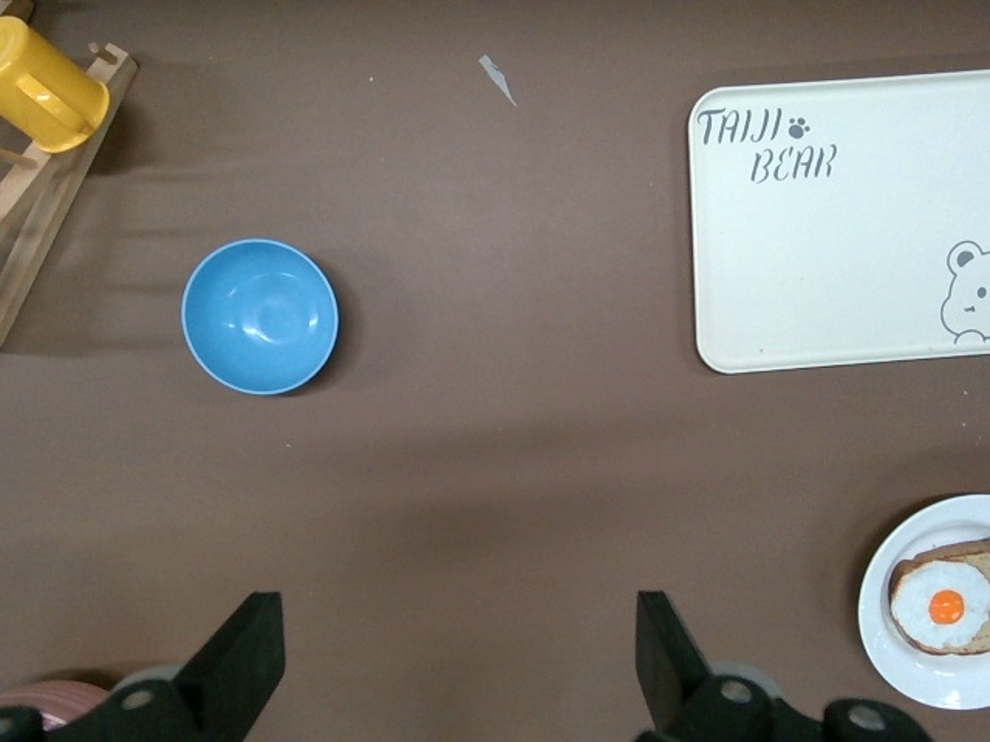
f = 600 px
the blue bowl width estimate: 13.1 centimetres
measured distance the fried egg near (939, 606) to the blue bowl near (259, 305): 72.2 centimetres
